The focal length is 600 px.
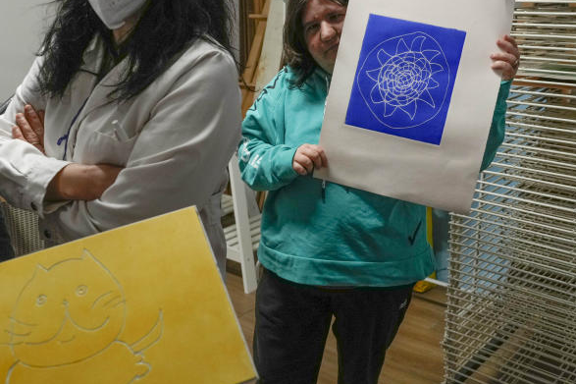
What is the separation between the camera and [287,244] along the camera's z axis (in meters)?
1.52

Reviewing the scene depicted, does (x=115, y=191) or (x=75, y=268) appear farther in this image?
(x=115, y=191)

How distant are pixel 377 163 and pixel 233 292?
6.18ft

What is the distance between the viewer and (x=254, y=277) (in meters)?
3.05

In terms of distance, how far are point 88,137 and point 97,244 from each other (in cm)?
35

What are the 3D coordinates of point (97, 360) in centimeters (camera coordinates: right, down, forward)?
(-22, 20, 70)

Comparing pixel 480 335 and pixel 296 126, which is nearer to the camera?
pixel 296 126

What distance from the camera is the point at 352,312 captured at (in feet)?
5.07

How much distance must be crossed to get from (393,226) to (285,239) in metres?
0.27

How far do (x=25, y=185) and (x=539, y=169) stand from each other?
1.52 meters

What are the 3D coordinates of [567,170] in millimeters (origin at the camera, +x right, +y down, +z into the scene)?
(941, -78, 2134)

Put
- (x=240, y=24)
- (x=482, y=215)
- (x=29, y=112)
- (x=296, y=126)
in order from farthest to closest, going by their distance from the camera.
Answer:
(x=240, y=24) → (x=482, y=215) → (x=296, y=126) → (x=29, y=112)

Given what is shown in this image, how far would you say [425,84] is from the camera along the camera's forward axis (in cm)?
131

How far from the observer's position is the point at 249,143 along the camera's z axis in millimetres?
1578

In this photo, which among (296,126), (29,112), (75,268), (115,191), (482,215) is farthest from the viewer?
(482,215)

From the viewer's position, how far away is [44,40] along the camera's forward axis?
4.05 ft

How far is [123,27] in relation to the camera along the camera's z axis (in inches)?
45.0

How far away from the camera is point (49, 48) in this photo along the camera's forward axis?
3.93 feet

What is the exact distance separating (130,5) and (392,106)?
0.59m

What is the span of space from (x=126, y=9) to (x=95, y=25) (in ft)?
0.45

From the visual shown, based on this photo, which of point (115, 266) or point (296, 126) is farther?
point (296, 126)

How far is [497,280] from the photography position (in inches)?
78.5

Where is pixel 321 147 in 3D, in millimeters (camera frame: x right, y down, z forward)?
(73, -100, 1362)
